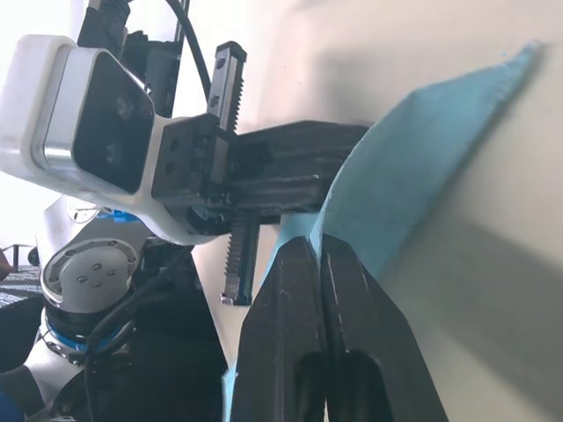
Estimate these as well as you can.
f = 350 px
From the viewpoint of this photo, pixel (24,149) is 9.8 cm away.
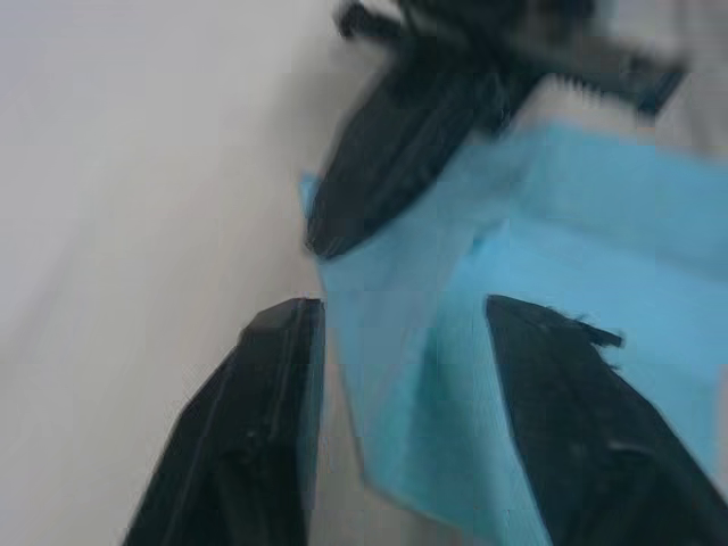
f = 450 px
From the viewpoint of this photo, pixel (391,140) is 12.9 cm away.
